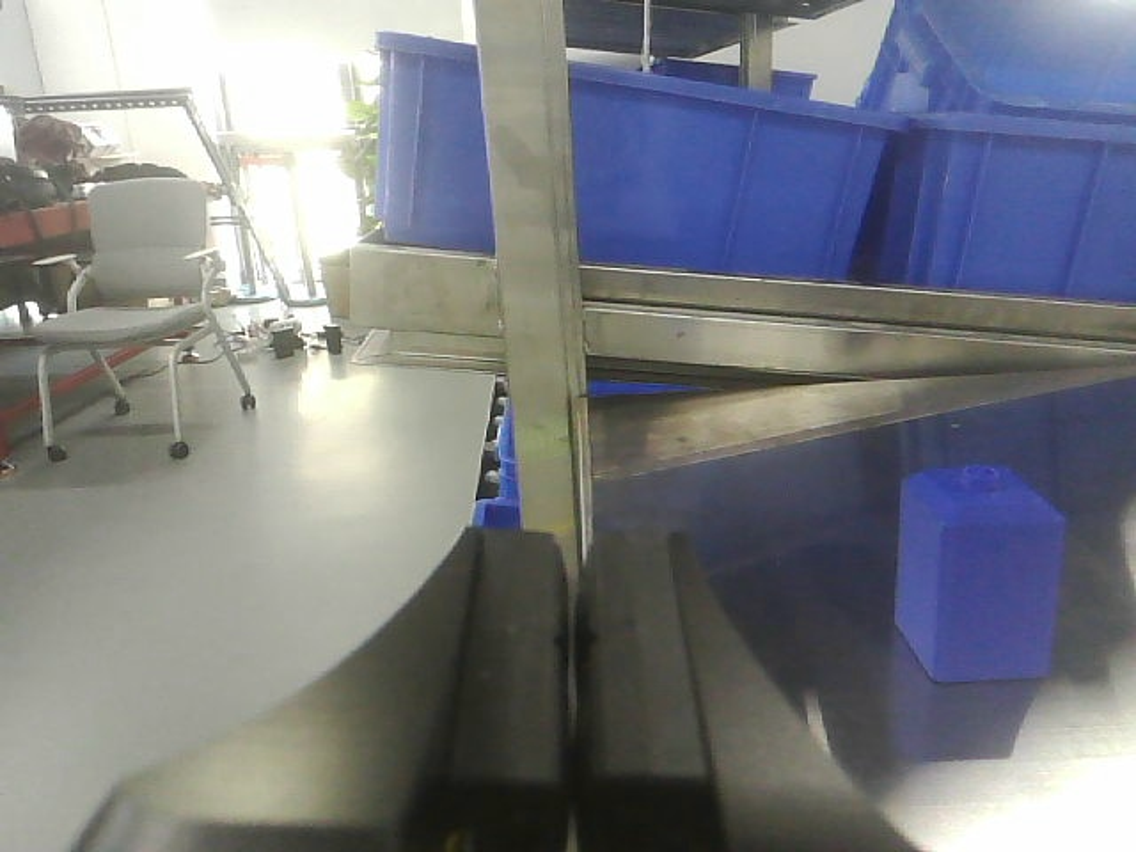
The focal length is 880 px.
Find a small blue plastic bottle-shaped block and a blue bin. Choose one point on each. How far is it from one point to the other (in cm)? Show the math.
Small blue plastic bottle-shaped block: pixel (980, 536), depth ≈ 31.8 cm
Blue bin: pixel (1007, 205), depth ≈ 75.2 cm
Difference across the image ≈ 31.4 cm
Depth difference = 75.2 - 31.8 = 43.4 cm
Total distance = √(difference across the image² + depth difference²) = √(31.4² + 43.4²) = 53.6 cm
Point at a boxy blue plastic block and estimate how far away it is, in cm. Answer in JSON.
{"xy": [1012, 57], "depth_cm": 101.5}
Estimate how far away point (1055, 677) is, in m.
0.34
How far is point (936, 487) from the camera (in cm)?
33.7
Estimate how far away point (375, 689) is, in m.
0.08
